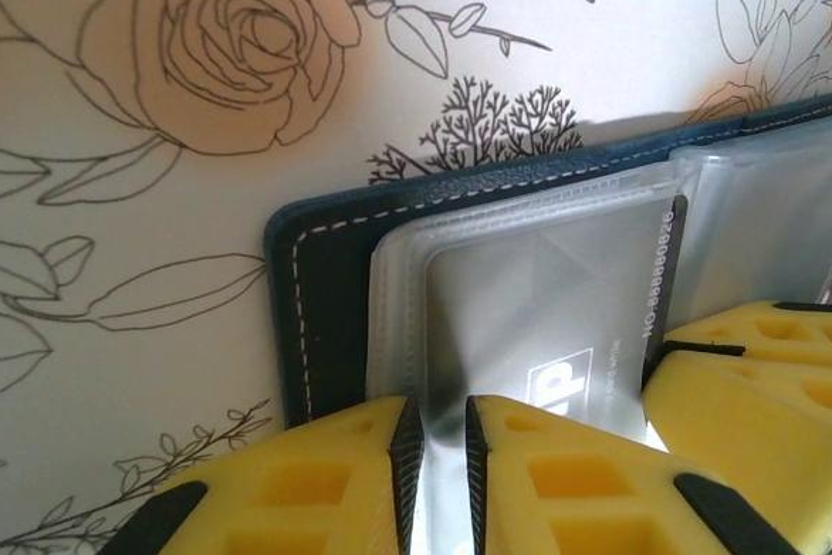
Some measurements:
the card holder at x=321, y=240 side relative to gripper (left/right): left
